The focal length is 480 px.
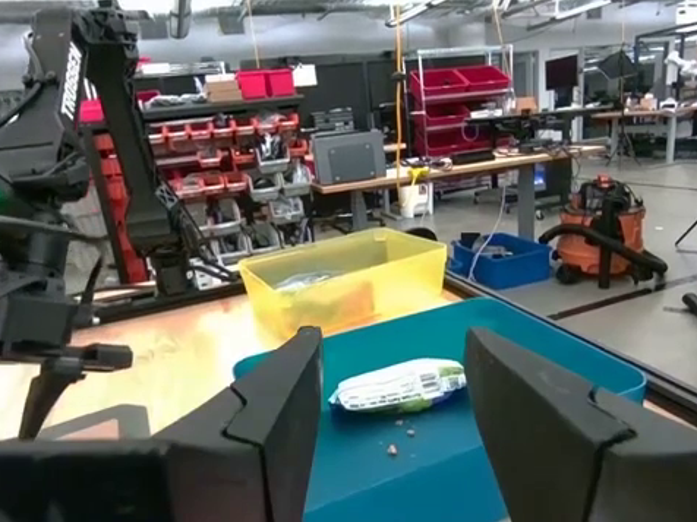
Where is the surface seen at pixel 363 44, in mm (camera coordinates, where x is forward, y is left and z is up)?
(4561, -146, 2083)

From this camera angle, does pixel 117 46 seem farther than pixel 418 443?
Yes

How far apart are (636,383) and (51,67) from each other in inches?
22.46

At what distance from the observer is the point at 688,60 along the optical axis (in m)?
4.532

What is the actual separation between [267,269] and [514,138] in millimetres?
3041

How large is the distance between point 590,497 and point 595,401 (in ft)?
0.045

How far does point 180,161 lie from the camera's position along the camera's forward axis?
2.270 metres

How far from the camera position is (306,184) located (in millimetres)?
2331

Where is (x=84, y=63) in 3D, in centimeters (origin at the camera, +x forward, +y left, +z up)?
(52.0, 29.1, 21.8)

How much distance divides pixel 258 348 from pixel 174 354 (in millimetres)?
102

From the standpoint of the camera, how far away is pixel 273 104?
233.5 centimetres

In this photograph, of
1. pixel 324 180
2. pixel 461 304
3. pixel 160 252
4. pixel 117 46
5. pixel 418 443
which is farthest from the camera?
pixel 324 180

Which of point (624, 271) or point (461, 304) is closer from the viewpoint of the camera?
point (461, 304)

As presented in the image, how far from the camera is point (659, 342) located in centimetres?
208.9

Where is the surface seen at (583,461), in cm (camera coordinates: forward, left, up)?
(6.2, -3.1, -2.6)

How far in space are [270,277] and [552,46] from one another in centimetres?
502.2

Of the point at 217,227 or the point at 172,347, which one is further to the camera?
the point at 217,227

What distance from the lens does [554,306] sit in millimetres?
2551

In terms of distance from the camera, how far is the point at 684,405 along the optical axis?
0.367 m

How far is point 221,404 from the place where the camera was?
0.068 m

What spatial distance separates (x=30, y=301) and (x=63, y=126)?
0.176 m

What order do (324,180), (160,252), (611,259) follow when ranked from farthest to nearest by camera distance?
(611,259) → (324,180) → (160,252)

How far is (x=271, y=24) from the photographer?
4383 mm
